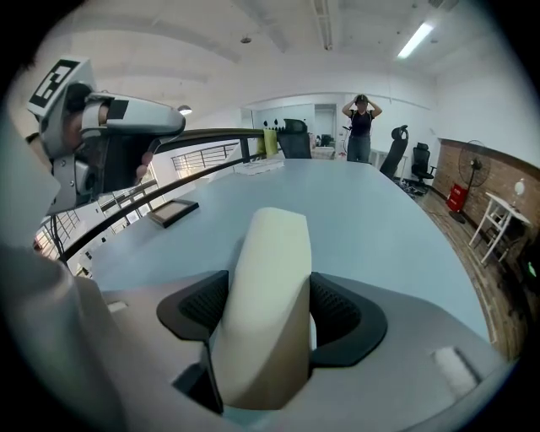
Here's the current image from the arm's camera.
Point [275, 98] lies at roughly 294 centimetres from the camera.
The picture puts point [353, 197] at a depth of 31 centimetres.
The depth of point [182, 120] is 10 centimetres.
The range from the camera to point [225, 143] is 433 centimetres.
